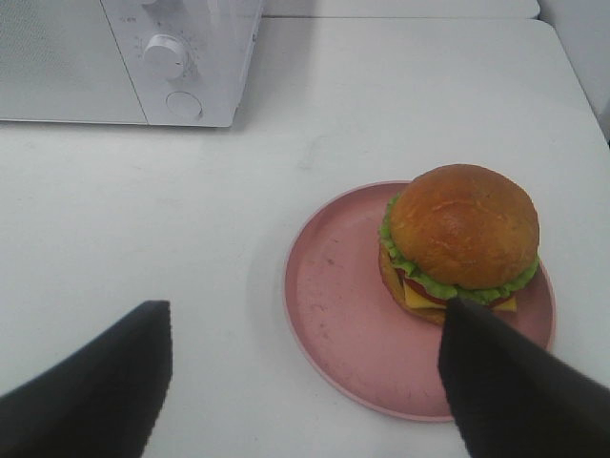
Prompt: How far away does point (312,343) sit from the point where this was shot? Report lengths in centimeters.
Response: Roughly 38.0 centimeters

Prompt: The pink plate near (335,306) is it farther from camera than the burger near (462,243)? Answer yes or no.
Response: Yes

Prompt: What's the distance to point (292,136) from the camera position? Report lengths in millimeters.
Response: Roughly 531 millimeters

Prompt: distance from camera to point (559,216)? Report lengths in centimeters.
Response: Roughly 45.5 centimeters

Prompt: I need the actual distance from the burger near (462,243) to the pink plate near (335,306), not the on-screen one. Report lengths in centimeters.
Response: Roughly 12.5 centimeters

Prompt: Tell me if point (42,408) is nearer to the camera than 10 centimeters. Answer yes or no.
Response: Yes

